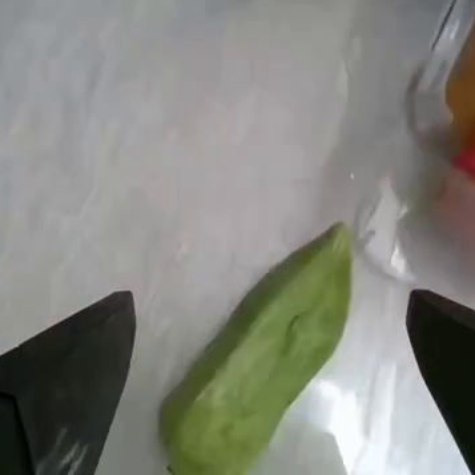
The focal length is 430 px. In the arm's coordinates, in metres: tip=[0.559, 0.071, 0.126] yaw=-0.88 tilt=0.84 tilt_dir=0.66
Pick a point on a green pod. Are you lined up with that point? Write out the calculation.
Green pod: pixel (257, 366)
Spot straight below the gripper: (243, 375)
Error right in the picture ≈ 0.007 m
Error up in the picture ≈ 0.005 m
Picture right, in the arm's axes = (cos(yaw), sin(yaw)) = (cos(-0.88), sin(-0.88)) = (0.637, -0.771)
Picture up, in the arm's axes = (-sin(yaw), cos(yaw)) = (0.771, 0.637)
Move = error right * picture right + error up * picture up = 0.007 * (0.637, -0.771) + 0.005 * (0.771, 0.637) = (0.008, -0.002) m
New position = tip + move = (0.559, 0.071) + (0.008, -0.002) = (0.567, 0.069) m
Distance to move = sqrt(0.008^2 + (-0.002)^2) = 0.008 m
Lined up (within 0.02 m)? 0.008 < 0.02, so yes
